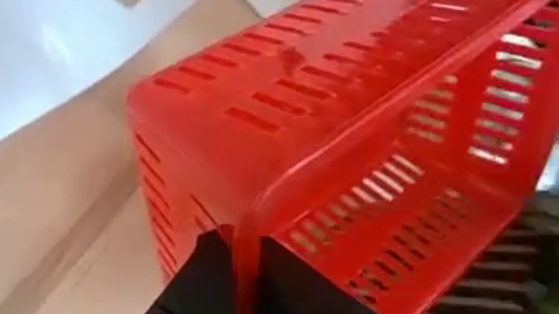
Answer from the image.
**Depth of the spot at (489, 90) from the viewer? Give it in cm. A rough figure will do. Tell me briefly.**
The camera is 23 centimeters from the spot at (489, 90).

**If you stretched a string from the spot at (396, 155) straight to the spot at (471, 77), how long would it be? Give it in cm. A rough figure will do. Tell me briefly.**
Around 5 centimeters, point to point.

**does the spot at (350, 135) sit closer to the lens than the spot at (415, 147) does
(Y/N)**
Y

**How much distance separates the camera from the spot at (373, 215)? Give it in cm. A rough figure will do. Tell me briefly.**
Somewhere near 23 centimeters.

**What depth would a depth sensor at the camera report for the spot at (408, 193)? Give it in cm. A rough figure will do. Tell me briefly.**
Maybe 24 centimeters.

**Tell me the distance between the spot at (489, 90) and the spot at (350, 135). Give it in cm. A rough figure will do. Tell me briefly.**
14 centimeters

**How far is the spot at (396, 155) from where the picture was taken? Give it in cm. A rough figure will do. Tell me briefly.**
The camera is 25 centimeters from the spot at (396, 155).

